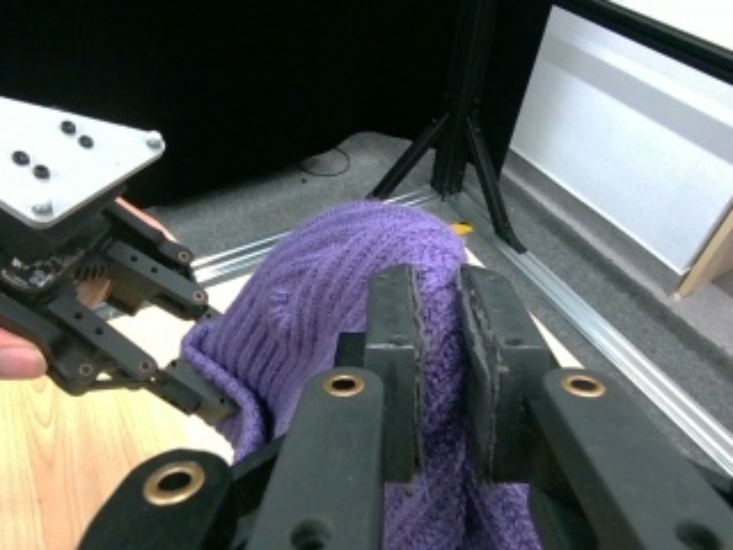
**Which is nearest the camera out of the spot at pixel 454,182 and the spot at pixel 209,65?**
The spot at pixel 209,65 is closer.

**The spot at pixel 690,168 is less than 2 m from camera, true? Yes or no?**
yes

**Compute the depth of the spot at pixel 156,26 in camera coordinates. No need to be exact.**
About 1.2 m.

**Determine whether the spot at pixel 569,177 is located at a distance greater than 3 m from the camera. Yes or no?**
no

